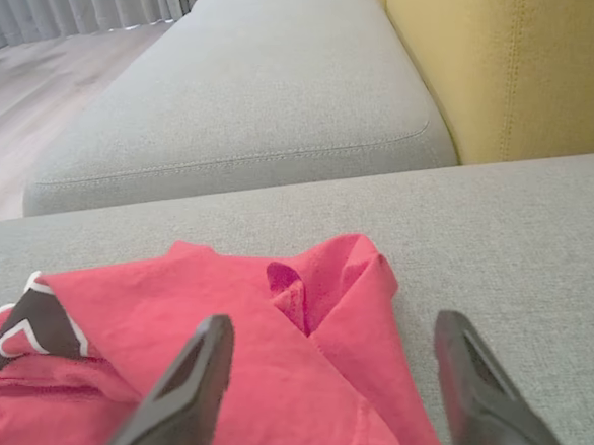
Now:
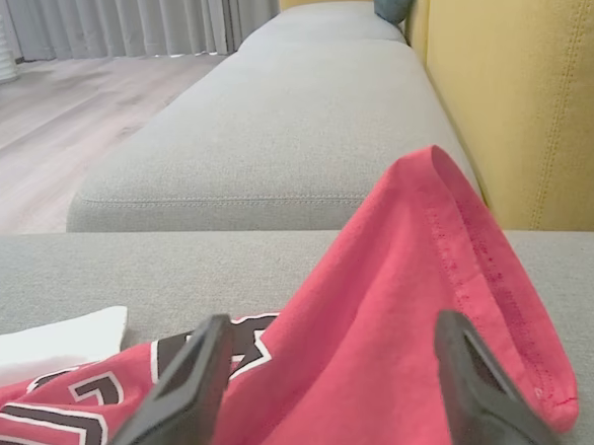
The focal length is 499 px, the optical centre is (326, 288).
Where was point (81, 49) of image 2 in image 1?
[32, 32]
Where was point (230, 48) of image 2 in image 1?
[184, 12]
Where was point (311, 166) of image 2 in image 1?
[268, 122]
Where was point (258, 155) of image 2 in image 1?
[212, 116]
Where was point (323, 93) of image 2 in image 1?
[277, 45]
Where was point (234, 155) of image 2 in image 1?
[187, 119]
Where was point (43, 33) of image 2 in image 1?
out of view
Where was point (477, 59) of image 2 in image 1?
out of view
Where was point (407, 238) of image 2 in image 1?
moved
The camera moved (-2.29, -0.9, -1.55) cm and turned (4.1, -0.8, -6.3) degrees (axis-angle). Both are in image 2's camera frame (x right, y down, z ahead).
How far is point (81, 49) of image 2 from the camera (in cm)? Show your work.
In image 1: (32, 32)
Lens distortion: small
With the camera's turn undone = (32, 32) rotated by (-4.1, 0.8, 6.3) degrees = (78, 49)
Shift in x = 78 - 81 = -3 px, too small to triangulate
Estimated depth ≈ 358.9 cm
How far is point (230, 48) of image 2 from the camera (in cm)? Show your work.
In image 1: (184, 12)
Lens distortion: small
With the camera's turn undone = (184, 12) rotated by (-4.1, 0.8, 6.3) degrees = (224, 45)
Shift in x = 224 - 230 = -6 px, too small to triangulate
Estimated depth ≈ 351.3 cm
